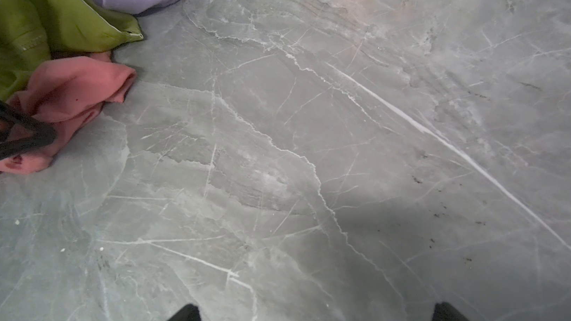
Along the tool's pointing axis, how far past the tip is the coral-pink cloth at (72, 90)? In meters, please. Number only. 0.202
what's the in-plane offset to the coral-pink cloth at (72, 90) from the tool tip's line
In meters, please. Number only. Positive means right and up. [-0.252, 0.055]
